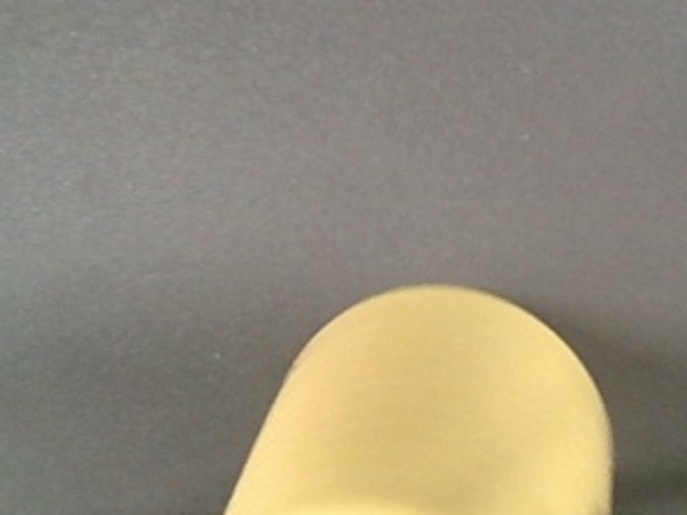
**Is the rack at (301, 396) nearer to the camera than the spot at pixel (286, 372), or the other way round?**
I'd need a view that shows the rack, and this one doesn't.

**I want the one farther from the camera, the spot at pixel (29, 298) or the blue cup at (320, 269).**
I can't answer that: there isn't a blue cup in the photo.

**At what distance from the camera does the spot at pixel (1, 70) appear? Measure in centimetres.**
19.0 centimeters.

